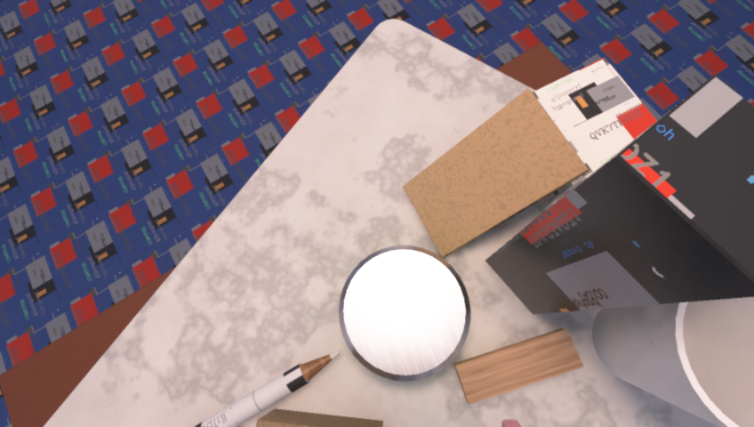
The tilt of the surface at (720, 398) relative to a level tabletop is 83°.
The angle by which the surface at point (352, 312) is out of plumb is 90°.
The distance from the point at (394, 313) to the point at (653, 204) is 6.4in.
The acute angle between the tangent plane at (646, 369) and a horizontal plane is 83°.
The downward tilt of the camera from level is 73°.
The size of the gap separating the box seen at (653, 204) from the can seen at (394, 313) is 1.1in.
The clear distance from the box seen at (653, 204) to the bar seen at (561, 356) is 0.6in.
